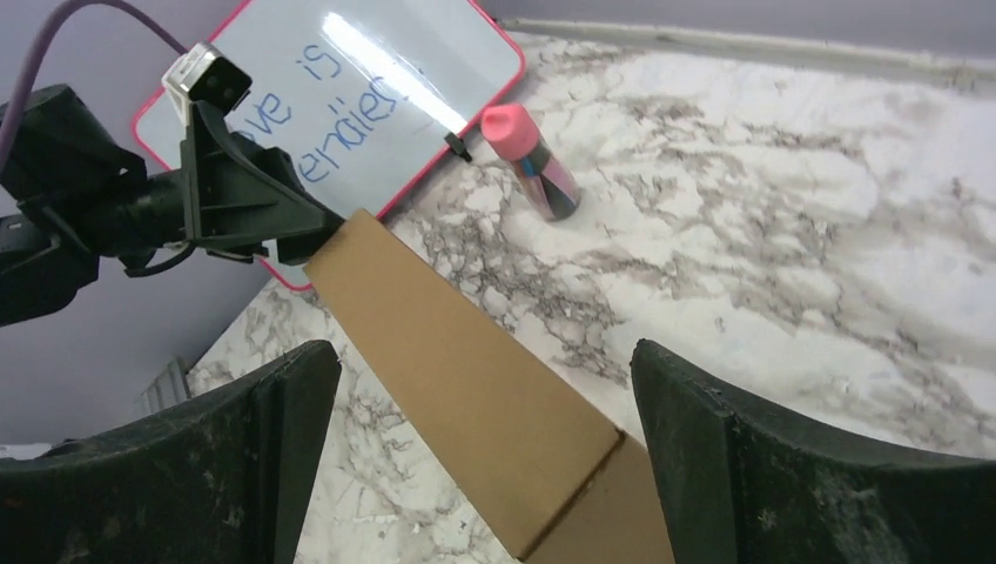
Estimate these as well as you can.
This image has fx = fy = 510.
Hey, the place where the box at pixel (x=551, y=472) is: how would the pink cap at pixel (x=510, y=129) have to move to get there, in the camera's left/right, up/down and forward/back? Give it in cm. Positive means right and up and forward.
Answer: [1.1, -19.9, -22.9]
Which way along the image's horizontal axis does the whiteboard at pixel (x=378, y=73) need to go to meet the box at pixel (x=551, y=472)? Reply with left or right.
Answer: right
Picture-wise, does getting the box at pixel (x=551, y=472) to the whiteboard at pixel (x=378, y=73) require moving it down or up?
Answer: up
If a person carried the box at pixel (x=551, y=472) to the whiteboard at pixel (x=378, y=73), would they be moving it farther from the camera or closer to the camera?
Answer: farther
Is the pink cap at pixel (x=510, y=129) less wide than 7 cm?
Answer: Yes
